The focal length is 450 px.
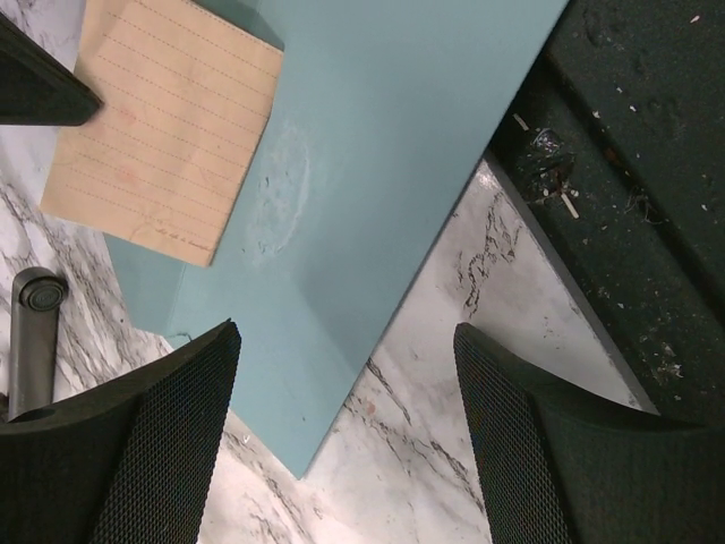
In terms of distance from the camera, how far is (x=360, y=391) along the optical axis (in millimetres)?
182

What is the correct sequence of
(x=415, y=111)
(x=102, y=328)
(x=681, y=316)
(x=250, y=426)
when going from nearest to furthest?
1. (x=681, y=316)
2. (x=415, y=111)
3. (x=250, y=426)
4. (x=102, y=328)

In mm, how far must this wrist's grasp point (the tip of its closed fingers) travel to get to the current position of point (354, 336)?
30

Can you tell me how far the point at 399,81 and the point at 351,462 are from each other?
0.15 m

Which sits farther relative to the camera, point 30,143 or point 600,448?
point 30,143

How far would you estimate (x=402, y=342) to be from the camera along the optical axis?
0.17 m

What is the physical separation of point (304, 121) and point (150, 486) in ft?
0.44

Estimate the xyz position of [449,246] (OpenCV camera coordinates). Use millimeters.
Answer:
(28, -10, 150)

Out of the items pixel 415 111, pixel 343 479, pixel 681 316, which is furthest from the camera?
pixel 343 479

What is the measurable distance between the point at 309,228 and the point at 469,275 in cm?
6.8

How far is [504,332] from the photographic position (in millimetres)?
145

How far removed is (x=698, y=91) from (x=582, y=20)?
0.04m

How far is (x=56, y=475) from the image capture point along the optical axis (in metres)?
0.06

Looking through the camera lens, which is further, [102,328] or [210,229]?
[102,328]

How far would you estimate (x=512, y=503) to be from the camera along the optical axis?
0.10 metres

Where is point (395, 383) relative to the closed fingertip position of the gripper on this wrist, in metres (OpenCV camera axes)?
(0.018, 0.022, 0.023)

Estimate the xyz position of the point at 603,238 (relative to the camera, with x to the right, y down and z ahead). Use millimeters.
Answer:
(70, -11, 130)

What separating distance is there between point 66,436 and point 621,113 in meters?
0.14

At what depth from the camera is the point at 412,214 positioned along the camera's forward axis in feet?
0.51

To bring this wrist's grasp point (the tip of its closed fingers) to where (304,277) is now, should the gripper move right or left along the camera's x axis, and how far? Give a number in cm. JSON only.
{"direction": "left", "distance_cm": 1.9}

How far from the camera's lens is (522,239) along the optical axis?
13.7 cm

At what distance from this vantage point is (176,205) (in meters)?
0.20

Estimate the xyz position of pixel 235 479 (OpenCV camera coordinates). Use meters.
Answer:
(-0.071, 0.109, 0.238)

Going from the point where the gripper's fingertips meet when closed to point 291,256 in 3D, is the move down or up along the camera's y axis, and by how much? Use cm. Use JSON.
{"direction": "up", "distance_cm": 2.8}

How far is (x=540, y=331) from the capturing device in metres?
0.14

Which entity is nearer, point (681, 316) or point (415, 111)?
point (681, 316)

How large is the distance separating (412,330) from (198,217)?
11.1 cm
